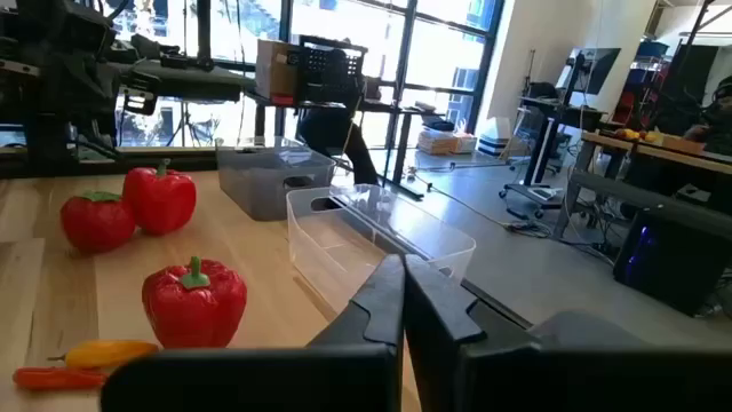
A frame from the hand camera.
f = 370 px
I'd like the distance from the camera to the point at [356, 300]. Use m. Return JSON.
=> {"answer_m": 0.07}
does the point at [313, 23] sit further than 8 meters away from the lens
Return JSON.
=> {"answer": false}
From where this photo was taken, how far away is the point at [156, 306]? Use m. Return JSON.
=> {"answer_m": 0.26}
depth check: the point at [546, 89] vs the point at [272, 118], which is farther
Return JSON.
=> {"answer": "point at [546, 89]"}
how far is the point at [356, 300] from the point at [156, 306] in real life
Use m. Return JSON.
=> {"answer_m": 0.24}
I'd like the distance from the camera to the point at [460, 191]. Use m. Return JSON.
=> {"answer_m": 3.85}
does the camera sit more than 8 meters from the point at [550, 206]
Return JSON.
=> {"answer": false}
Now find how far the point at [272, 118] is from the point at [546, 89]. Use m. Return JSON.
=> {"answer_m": 3.56}
